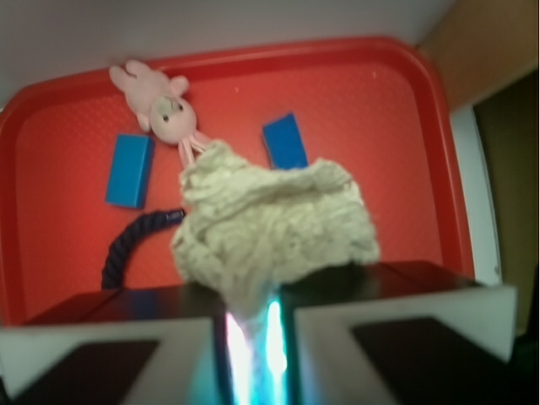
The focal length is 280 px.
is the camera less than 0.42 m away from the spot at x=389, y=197 yes
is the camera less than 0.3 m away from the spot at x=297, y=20 yes
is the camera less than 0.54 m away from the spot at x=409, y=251 yes
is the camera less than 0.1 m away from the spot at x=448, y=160 no
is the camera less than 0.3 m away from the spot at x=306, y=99 yes
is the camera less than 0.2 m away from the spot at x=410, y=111 no
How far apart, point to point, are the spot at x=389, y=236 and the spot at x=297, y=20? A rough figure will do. 0.19 m
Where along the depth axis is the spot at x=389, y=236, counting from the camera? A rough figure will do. 0.23 m
